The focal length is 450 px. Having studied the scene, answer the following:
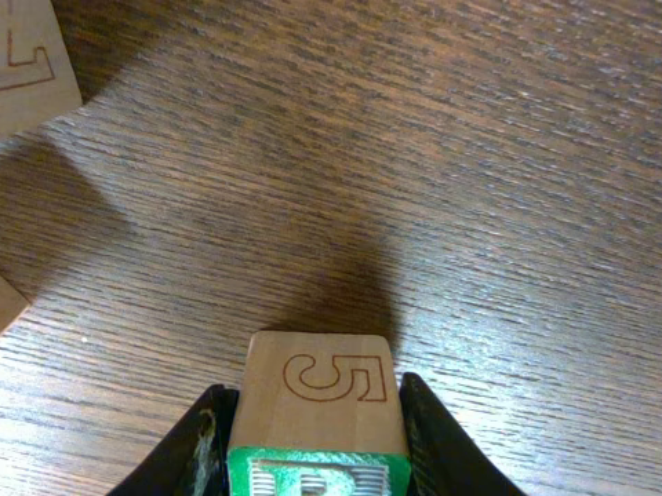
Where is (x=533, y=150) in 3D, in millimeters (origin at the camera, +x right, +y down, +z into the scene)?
(36, -17, 82)

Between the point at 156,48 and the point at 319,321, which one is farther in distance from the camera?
the point at 319,321

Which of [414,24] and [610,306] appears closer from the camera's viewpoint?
[414,24]

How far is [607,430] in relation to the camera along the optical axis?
4.52 inches

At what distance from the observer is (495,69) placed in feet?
0.250

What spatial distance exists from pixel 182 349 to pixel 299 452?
0.042 meters

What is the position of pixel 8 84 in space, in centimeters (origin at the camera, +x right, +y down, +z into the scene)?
(-4.5, -2.3, 5.9)

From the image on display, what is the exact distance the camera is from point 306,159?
0.082 metres

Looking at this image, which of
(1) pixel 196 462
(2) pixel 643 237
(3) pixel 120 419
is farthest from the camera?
(3) pixel 120 419

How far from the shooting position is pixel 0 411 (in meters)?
0.111

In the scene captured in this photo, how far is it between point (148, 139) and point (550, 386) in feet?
0.340

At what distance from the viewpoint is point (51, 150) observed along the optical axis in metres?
0.080

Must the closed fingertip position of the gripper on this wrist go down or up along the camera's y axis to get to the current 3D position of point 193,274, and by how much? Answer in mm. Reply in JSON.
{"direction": "up", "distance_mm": 28}

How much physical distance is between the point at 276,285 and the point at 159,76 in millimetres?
46

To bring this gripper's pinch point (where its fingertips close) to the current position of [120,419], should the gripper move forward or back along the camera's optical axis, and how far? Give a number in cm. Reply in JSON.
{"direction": "forward", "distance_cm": 1.7}

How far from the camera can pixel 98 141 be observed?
0.080m

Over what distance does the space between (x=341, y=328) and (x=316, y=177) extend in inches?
1.39

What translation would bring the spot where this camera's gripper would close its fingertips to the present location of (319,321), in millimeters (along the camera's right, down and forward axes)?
(5, -18, 4)

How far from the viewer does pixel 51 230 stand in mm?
88

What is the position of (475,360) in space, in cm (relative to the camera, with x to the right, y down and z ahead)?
(3.3, 2.6, 10.4)

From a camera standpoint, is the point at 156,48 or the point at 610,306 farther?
the point at 610,306

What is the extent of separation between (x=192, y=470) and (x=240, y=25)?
72mm

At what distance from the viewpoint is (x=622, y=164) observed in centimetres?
8.4

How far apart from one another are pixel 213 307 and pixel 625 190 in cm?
8.4

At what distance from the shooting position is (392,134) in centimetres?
8.0

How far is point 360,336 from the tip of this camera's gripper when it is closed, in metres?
0.020

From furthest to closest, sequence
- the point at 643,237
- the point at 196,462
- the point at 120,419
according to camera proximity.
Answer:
the point at 120,419 → the point at 643,237 → the point at 196,462
